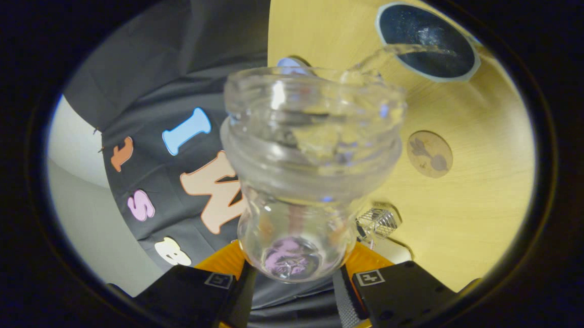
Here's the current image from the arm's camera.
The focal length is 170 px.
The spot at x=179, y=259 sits 25.9 inches from the camera.
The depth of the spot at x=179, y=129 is 29.8 inches.
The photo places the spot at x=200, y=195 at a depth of 28.7 inches.
